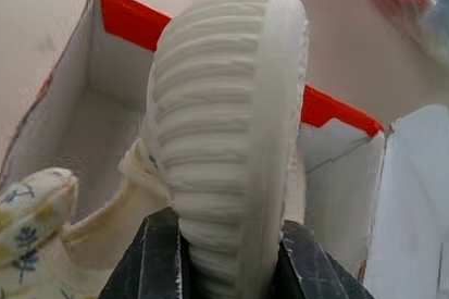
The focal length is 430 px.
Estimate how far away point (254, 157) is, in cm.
6.5
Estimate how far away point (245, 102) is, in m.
0.066
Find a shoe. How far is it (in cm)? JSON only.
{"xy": [225, 94], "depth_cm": 6.8}
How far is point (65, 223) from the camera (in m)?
0.125
